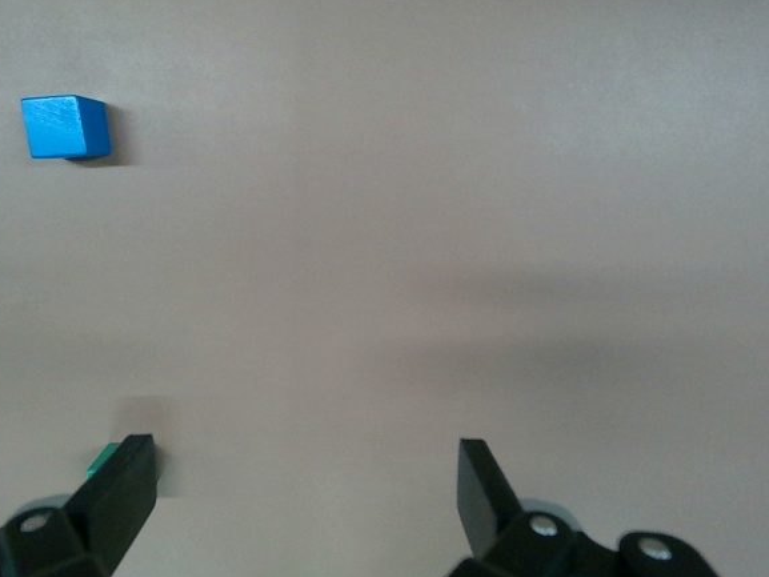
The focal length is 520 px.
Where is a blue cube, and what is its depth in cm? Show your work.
Pixel: (64, 125)
Opposite edges: (64, 95), (68, 158)
Apparent size = √((68 - 64)² + (158 - 95)²) = 63 px
True size ≈ 5.2 cm
Distance from the camera = focal length × true size / apparent size = 520 × 5.2 / 63 = 42.9 cm
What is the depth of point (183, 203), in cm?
49.2
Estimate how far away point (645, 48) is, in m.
0.47
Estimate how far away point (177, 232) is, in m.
0.50
